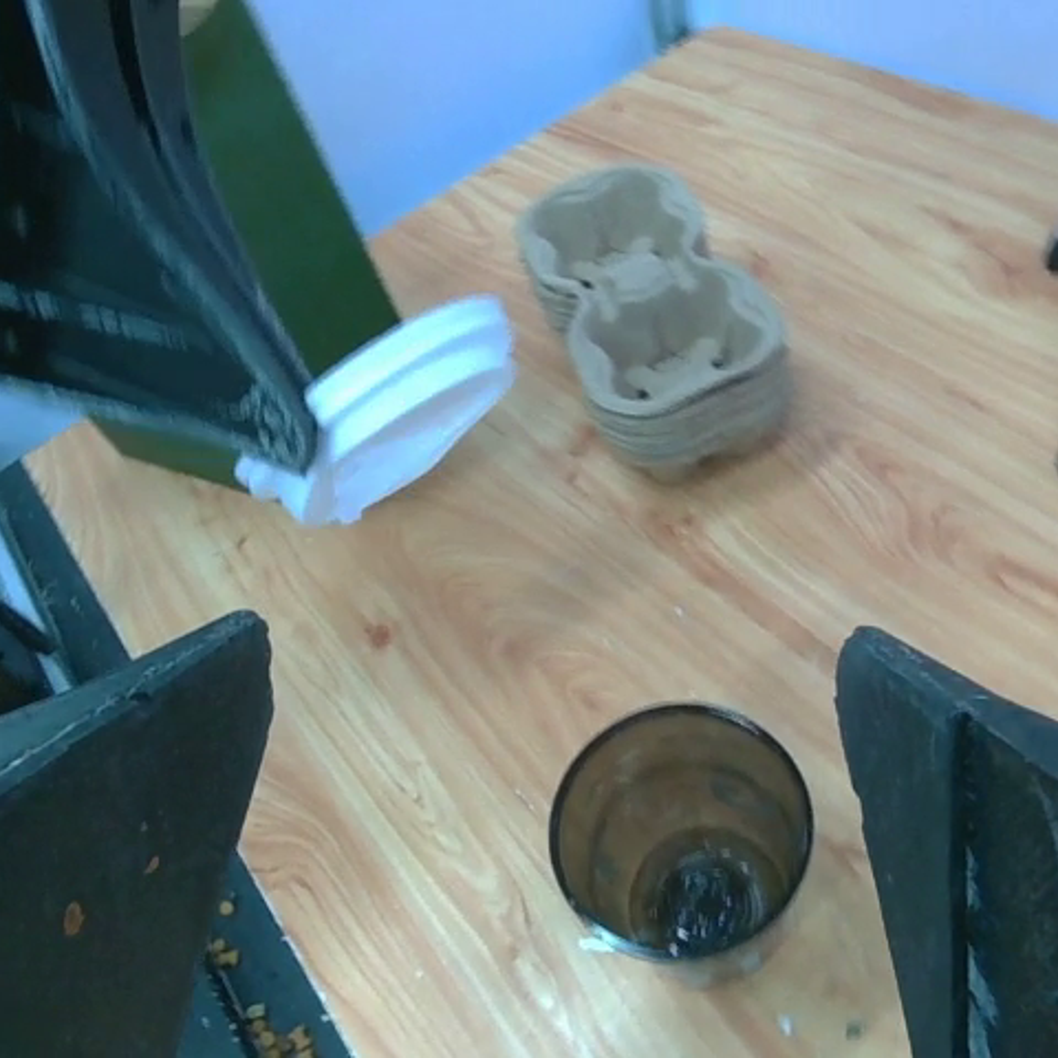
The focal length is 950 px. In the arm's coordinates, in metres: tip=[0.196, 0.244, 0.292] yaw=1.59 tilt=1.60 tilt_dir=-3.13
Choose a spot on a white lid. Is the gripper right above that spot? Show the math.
White lid: at (402, 397)
Spot straight below the gripper: (717, 1054)
Gap right in the image ~ -0.048 m
Gap up in the image ~ 0.097 m
Image right, in the arm's axes = (cos(yaw), sin(yaw)) = (cos(1.59), sin(1.59)) = (-0.019, 1.000)
Image up, in the arm's axes = (-sin(yaw), cos(yaw)) = (-1.000, -0.019)
Move = gap right * image right + gap up * image up = -0.048 * (-0.019, 1.000) + 0.097 * (-1.000, -0.019) = (-0.096, -0.050) m
Goal = tip + move = (0.196, 0.244) + (-0.096, -0.050) = (0.100, 0.194) m
Length of the move = sqrt((-0.096)**2 + (-0.050)**2) = 0.108 m
Lined up (within 0.02 m)? 0.108 >= 0.02, so no
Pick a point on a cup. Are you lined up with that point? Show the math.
Cup: at (679, 821)
Spot straight below the gripper: (717, 1054)
Gap right in the image ~ -0.007 m
Gap up in the image ~ 0.085 m
Image right, in the arm's axes = (cos(yaw), sin(yaw)) = (cos(1.59), sin(1.59)) = (-0.019, 1.000)
Image up, in the arm's axes = (-sin(yaw), cos(yaw)) = (-1.000, -0.019)
Move = gap right * image right + gap up * image up = -0.007 * (-0.019, 1.000) + 0.085 * (-1.000, -0.019) = (-0.085, -0.009) m
Goal = tip + move = (0.196, 0.244) + (-0.085, -0.009) = (0.111, 0.235) m
Length of the move = sqrt((-0.085)**2 + (-0.009)**2) = 0.085 m
Lined up (within 0.02 m)? 0.085 >= 0.02, so no
